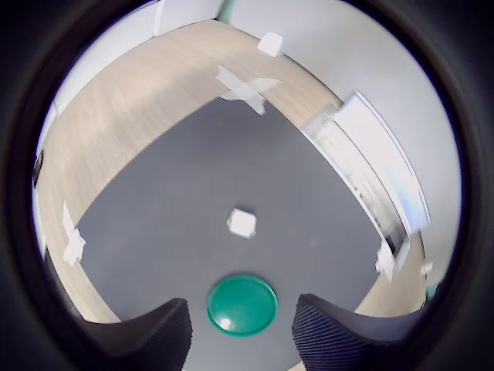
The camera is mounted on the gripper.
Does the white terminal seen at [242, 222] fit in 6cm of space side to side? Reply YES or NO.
YES
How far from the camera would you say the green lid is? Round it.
around 23cm
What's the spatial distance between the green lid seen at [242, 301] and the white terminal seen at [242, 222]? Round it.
around 10cm
